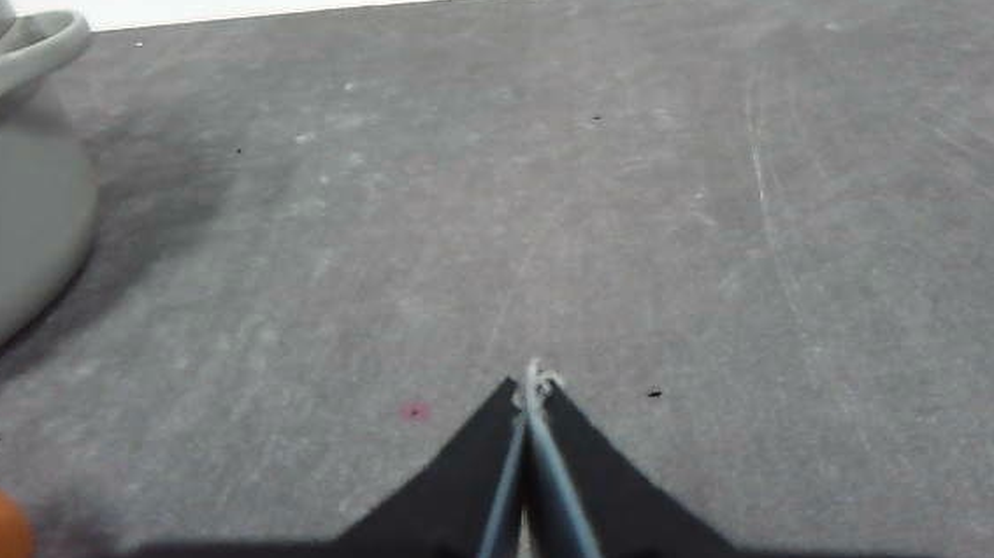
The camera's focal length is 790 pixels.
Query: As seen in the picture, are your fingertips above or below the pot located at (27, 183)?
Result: Below
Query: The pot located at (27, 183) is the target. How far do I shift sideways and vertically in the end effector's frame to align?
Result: Left by 21.0 cm; down by 2.5 cm
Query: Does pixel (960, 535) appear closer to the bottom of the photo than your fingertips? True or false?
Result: True
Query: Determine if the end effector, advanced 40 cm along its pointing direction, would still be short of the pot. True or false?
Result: False
